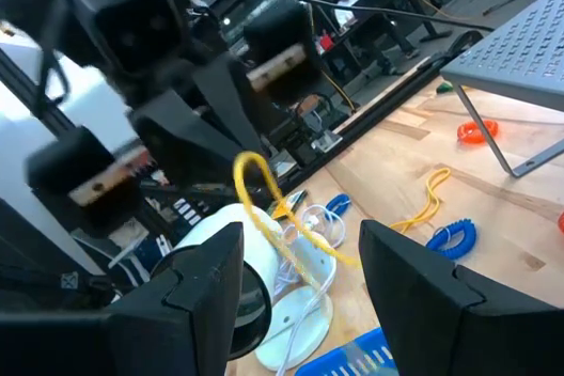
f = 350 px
### what's the in-plane offset to the blue tray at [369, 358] from the tool tip's line
Answer in a sentence.
Slide 2.2 inches to the right and 5.8 inches down.

### The grey perforated stand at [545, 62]: left or right of the hand? Tell me briefly.
Hmm, right.

### How far does the arm still need to advance before the fingertips are even with the grey perforated stand? Tell me briefly.
Something like 5.2 inches.

### Along the approach direction, how far must the gripper still advance to reach the blue tray? Tell me briefly.
About 3.6 inches, forward only.

